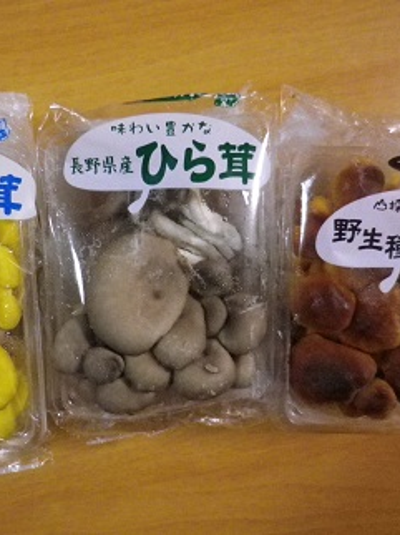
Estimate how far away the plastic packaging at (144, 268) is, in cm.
30.2
